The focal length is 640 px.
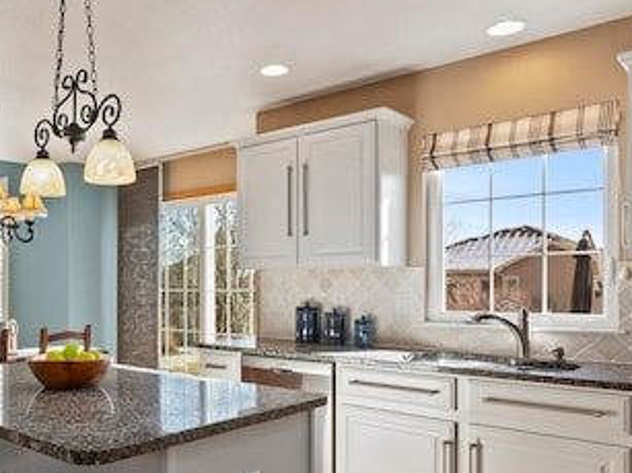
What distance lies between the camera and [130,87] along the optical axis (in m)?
3.85

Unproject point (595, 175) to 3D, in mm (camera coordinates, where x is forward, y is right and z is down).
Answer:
(3332, 1269, -260)

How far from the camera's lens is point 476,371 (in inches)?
111

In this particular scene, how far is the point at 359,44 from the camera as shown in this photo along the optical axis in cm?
341

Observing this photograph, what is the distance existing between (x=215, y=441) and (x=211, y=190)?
4056 millimetres

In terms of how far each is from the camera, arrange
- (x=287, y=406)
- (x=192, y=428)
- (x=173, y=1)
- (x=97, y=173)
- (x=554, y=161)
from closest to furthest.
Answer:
(x=192, y=428) < (x=287, y=406) < (x=97, y=173) < (x=173, y=1) < (x=554, y=161)

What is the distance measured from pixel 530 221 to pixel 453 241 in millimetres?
397

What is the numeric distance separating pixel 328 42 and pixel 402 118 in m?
0.64

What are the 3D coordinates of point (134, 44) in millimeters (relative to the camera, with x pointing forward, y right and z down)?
(3216, -920, -960)

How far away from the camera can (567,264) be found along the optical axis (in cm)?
337

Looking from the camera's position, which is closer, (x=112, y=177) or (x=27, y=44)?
(x=112, y=177)

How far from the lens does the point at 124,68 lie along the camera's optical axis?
3541 mm

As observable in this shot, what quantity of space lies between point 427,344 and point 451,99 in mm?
1323

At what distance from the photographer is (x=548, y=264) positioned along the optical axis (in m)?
3.42

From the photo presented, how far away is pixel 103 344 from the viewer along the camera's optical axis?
243 inches

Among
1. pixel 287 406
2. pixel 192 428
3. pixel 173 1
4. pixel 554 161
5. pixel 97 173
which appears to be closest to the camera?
pixel 192 428

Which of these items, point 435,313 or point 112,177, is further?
point 435,313

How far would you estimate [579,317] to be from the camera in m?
3.27

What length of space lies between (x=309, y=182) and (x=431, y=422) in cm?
156

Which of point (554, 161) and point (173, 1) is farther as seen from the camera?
point (554, 161)

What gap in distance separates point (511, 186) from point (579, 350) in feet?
2.93

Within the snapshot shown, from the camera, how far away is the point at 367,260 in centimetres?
360

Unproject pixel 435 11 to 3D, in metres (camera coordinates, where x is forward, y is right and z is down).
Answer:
(3.06, 0.49, -0.97)
